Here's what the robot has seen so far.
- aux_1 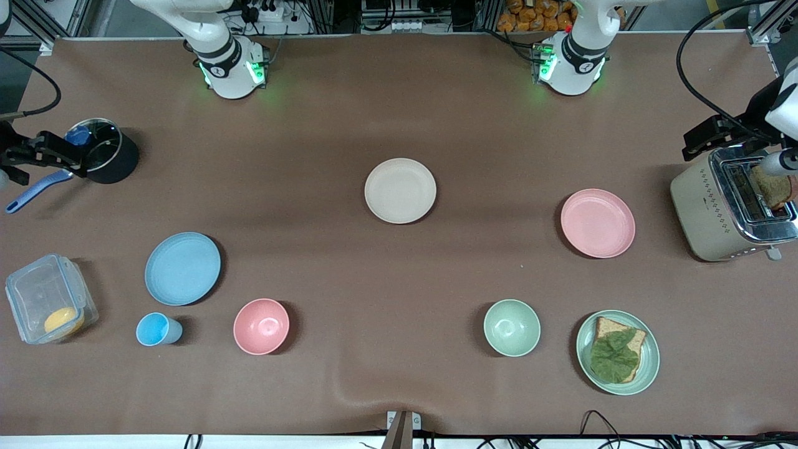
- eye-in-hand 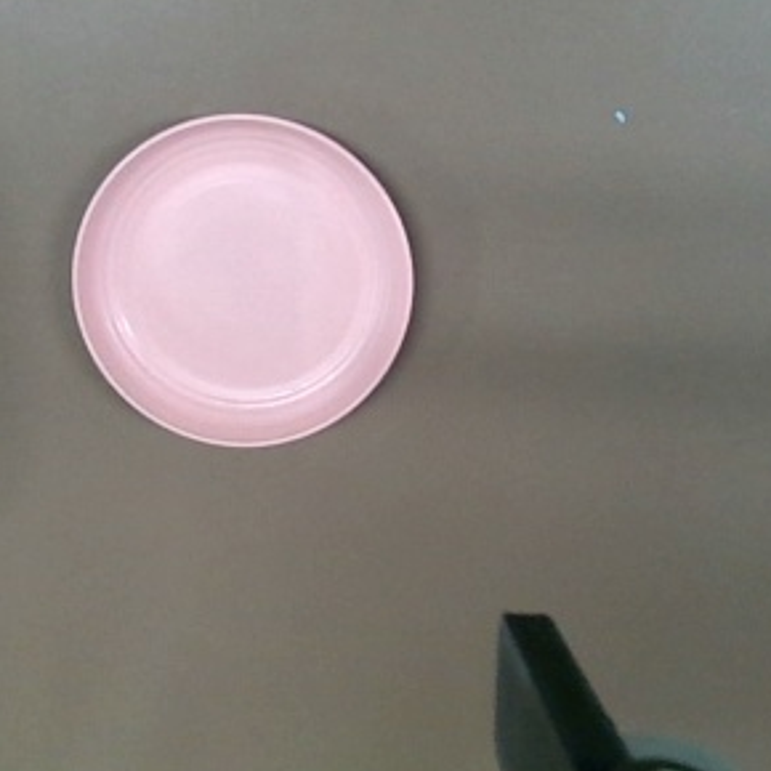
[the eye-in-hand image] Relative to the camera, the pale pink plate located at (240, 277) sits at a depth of 620 mm.
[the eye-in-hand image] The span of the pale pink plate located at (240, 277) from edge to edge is 201 mm.
